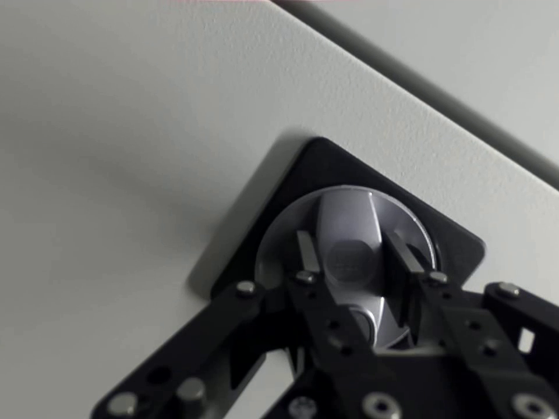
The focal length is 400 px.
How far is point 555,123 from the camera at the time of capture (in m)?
0.159

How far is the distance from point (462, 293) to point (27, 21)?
0.188 meters

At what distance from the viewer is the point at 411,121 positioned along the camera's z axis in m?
0.160

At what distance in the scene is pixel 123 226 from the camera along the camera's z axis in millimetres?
170

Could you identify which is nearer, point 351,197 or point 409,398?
point 409,398

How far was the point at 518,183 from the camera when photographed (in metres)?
0.163

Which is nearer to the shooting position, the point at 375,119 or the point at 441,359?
the point at 441,359

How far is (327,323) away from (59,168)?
133mm

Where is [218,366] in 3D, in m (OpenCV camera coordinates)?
(-0.015, 0.038, 0.096)

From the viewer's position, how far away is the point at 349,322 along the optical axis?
9.8 centimetres

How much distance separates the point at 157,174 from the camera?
0.544 feet

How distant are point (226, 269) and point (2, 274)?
10.1cm

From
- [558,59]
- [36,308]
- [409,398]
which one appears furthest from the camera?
[36,308]

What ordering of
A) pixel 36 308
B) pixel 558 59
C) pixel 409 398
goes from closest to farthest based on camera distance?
1. pixel 409 398
2. pixel 558 59
3. pixel 36 308

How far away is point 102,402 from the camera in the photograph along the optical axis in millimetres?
77

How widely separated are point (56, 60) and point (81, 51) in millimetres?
11

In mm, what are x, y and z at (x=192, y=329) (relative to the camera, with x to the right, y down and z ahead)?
(-22, 30, 100)

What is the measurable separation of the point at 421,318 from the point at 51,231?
0.152 metres

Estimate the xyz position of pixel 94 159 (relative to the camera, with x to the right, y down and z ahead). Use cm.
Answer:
(-7.8, -2.1, 16.5)

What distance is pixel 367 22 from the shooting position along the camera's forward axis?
0.155 metres

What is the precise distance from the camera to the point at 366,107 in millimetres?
159

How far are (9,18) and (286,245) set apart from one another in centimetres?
14.4

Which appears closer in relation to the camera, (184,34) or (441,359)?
(441,359)
